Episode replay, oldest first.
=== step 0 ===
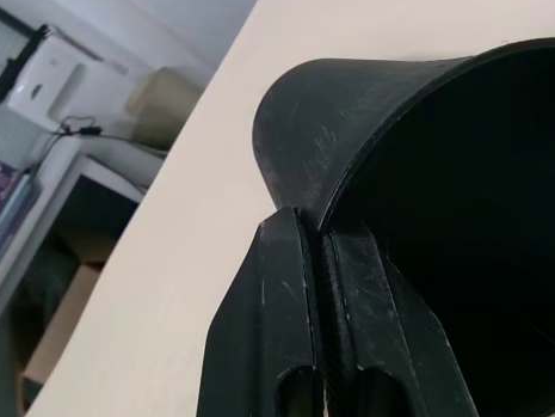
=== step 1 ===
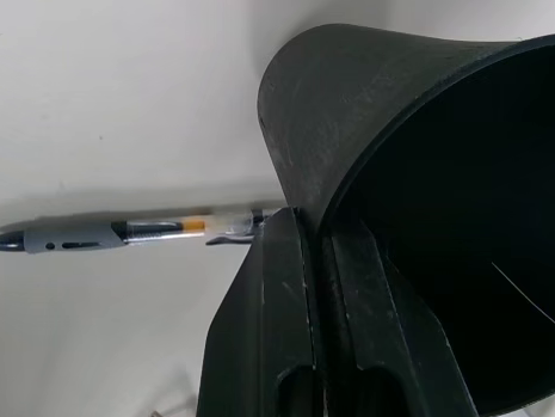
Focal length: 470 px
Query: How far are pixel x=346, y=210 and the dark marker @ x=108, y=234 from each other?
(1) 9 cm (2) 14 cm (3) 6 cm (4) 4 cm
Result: 2
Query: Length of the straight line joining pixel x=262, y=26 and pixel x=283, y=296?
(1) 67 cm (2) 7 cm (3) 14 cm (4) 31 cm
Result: 3
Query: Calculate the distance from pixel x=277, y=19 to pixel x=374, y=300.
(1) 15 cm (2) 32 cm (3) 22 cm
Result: 1
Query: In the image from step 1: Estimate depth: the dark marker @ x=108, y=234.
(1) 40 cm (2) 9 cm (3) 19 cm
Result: 3
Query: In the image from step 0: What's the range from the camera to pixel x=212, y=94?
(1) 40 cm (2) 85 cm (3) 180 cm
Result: 1
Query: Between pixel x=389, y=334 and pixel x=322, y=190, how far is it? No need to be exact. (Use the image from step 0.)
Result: 3 cm.
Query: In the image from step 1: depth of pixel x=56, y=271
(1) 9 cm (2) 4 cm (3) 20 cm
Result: 3
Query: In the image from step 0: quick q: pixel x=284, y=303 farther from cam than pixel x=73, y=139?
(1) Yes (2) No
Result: 2
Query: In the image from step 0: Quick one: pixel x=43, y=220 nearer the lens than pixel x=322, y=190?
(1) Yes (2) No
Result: 2
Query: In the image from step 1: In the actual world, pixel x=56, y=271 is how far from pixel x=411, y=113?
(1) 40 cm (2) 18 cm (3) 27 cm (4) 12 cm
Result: 2
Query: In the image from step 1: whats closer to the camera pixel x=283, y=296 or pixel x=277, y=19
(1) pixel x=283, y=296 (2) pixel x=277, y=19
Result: 1
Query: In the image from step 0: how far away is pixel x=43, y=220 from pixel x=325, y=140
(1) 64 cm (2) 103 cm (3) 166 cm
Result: 2
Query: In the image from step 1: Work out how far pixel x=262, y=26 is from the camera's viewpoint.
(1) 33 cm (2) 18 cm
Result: 2
